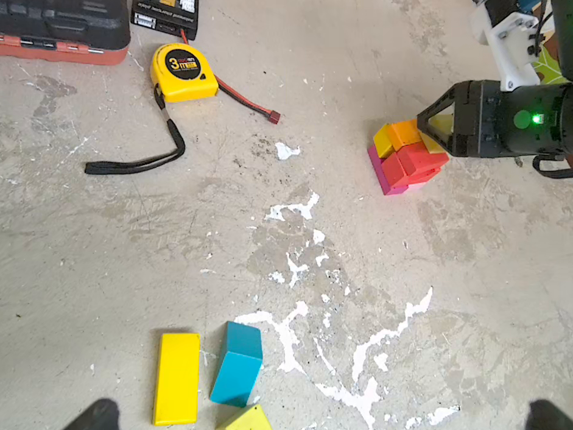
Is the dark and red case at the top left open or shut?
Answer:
Shut
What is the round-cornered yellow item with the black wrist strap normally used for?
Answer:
Measuring lengths
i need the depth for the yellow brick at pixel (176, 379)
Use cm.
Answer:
31.3 centimeters
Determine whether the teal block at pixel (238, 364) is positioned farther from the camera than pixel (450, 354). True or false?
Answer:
false
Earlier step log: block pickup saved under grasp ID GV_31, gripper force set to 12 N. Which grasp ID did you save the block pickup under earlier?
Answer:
GV_31
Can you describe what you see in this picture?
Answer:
A worn grey surface with white patches holds colorful blocks, a yellow tape measure with a black strap, and a dark and red case, while a black robotic gripper with a green light is next to a cluster of blocks.
